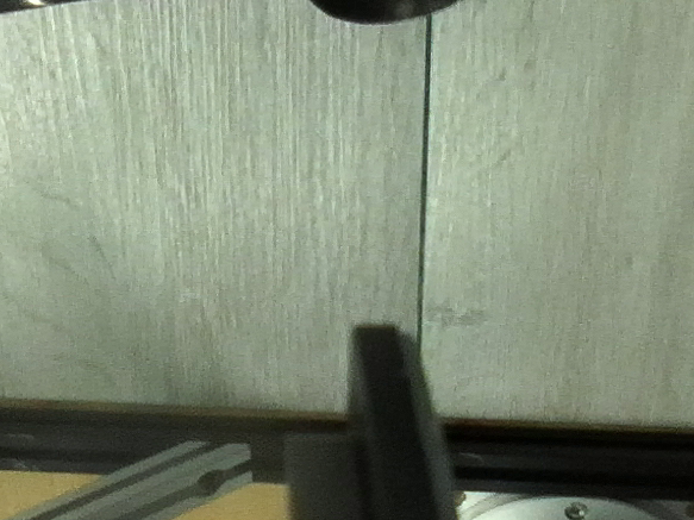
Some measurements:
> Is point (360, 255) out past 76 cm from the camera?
no
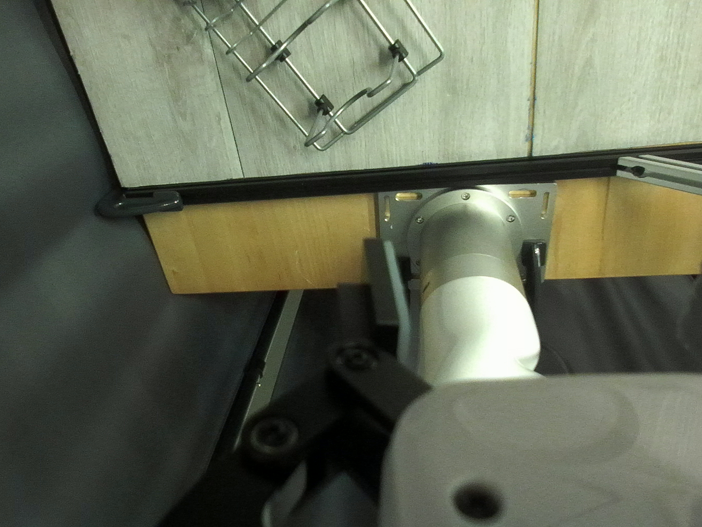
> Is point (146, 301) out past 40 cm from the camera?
yes
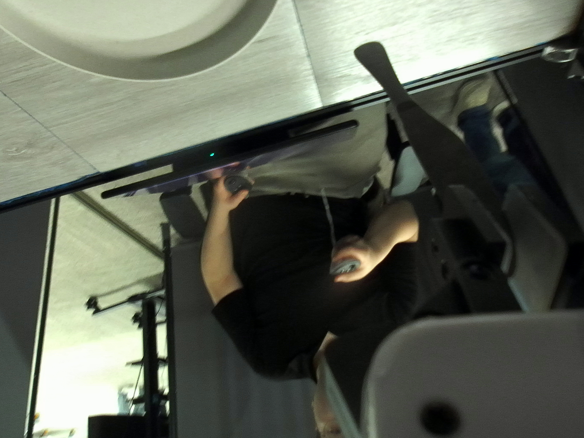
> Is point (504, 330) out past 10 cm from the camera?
no
